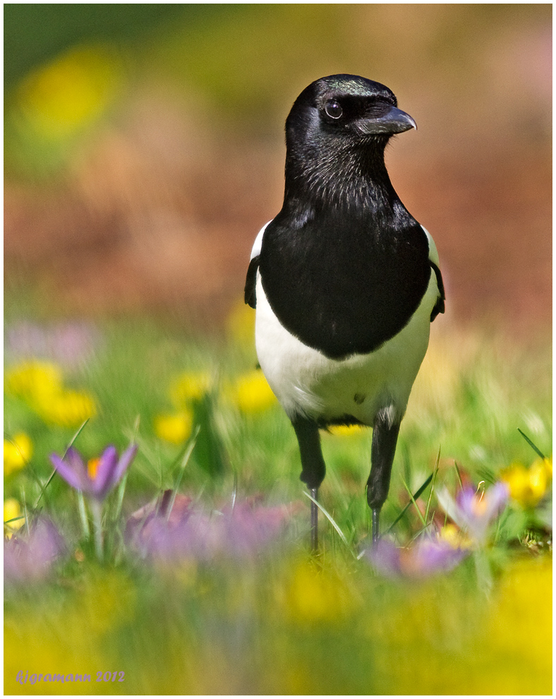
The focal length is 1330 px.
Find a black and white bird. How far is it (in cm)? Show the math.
Pixel: (343, 279)
Endpoints: (315, 548), (340, 75)
Span in the image = √((340 - 315)² + (548 - 75)²) = 474 px
Real span ≈ 23.5 cm
Distance from the camera = focal length · real span / span in the image = 1330 · 23.5 / 474 = 65.9 cm
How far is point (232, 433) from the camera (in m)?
0.790
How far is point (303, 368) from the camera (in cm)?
66.7
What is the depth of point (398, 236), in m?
0.656
